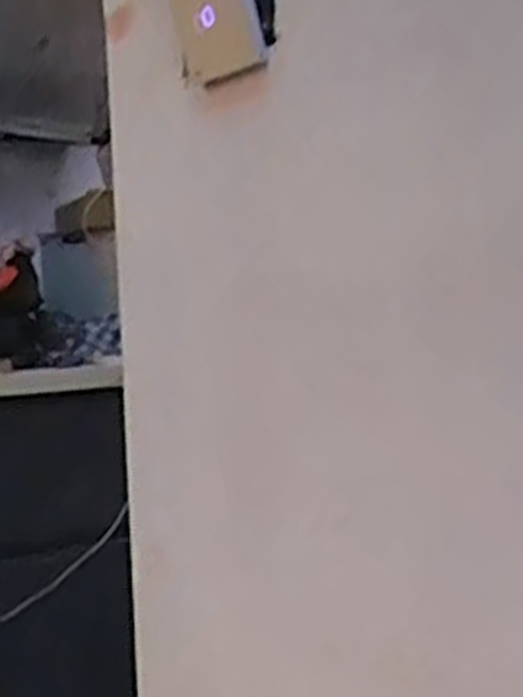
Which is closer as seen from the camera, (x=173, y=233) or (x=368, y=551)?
(x=368, y=551)

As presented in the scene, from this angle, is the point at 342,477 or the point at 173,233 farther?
the point at 173,233

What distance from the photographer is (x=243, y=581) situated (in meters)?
0.782

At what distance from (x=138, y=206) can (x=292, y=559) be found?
1.084 feet

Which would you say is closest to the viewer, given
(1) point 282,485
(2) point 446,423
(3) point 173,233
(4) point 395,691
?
(2) point 446,423

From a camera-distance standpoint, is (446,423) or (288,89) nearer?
(446,423)

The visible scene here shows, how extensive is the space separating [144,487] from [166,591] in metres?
0.093

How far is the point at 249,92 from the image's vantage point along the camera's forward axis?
2.392ft

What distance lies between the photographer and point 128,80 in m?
0.864

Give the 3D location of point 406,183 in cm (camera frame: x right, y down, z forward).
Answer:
(8.2, -9.3, 57.9)

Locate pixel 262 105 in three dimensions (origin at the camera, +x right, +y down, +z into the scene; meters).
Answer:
(0.001, -0.169, 0.716)

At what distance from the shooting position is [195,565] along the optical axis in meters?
0.830

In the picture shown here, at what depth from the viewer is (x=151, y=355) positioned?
33.67 inches

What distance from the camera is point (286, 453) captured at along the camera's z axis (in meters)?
0.712

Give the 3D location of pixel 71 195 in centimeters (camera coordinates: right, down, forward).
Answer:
(-44.9, -36.2, 242.2)

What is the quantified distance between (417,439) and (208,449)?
0.764 ft

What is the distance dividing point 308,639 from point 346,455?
0.157 meters

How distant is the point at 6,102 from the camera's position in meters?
2.256

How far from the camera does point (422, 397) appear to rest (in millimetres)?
598

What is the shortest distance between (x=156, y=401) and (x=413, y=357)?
31.8 centimetres

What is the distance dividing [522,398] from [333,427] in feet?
0.494

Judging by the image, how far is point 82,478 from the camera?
6.559 feet

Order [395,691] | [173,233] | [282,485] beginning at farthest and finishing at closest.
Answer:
[173,233] → [282,485] → [395,691]
